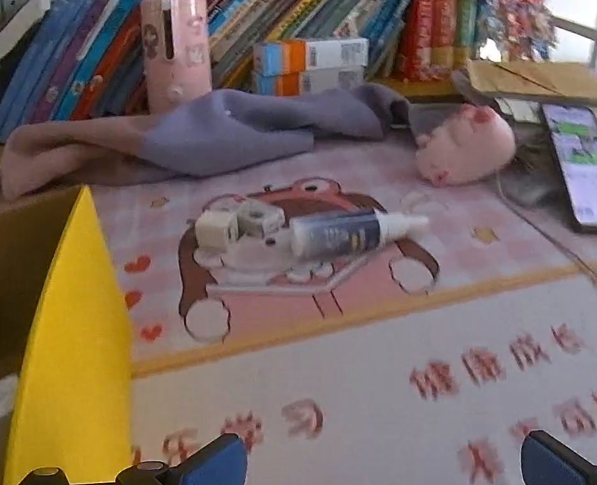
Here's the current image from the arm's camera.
Can you see a blue-labelled white tube? Return a boolean.
=> True
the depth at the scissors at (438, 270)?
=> I can't see the scissors here.
Give a pixel on a purple-and-pink cloth, and its distance along the optical axis in cm.
=> (230, 134), 51.1 cm
Point to the mat.
=> (384, 330)
Compare the depth of point (119, 228) and the yellow cardboard container; which is closer to the camera?
=> Of the yellow cardboard container and point (119, 228), the one nearer the lens is the yellow cardboard container.
